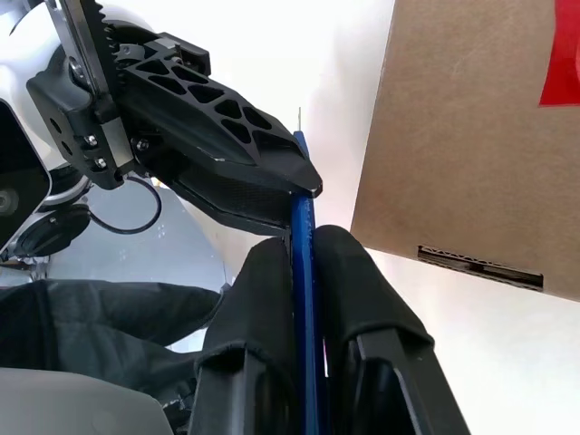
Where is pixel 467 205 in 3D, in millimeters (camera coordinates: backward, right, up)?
(-107, 55, 3)

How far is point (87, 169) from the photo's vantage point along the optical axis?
0.427 ft

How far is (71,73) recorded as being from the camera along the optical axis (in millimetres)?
115

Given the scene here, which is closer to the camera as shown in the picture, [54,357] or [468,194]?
[468,194]

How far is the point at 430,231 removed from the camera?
11.2cm

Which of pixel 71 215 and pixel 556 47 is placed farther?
pixel 71 215

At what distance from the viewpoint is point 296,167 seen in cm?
10.4

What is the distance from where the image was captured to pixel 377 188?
121mm

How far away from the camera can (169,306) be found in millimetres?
840

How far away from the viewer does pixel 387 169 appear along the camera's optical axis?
12.0 centimetres

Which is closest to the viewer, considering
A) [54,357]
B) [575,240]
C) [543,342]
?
[575,240]

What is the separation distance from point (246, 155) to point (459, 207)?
0.066m

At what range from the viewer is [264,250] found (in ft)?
0.259

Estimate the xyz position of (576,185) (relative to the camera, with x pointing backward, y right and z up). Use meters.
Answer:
(-0.095, 0.079, 0.008)

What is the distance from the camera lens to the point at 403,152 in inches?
4.64

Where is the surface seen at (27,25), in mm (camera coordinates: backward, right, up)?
(-136, -99, 73)

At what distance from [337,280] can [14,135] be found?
11.7 cm

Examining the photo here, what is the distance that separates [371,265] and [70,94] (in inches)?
4.23

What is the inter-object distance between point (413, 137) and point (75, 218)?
11.12 inches

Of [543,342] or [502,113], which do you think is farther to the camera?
[543,342]

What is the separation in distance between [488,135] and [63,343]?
2.226ft

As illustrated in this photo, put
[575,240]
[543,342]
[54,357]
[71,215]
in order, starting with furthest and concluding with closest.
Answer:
[54,357] → [71,215] → [543,342] → [575,240]

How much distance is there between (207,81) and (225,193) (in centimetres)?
3.9
